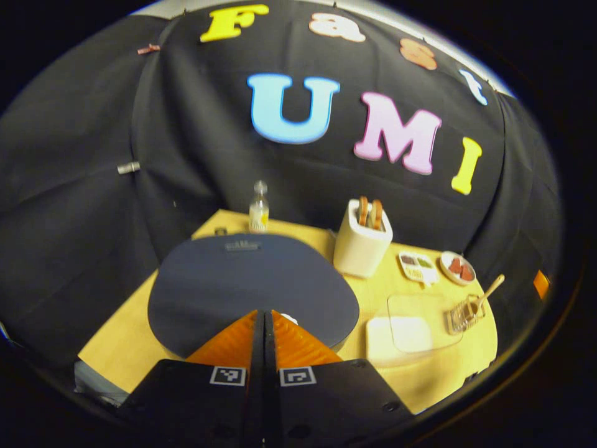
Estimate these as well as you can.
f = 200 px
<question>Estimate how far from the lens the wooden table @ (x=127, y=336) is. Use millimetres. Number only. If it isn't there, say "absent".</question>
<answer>221</answer>
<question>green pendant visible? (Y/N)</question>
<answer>N.</answer>
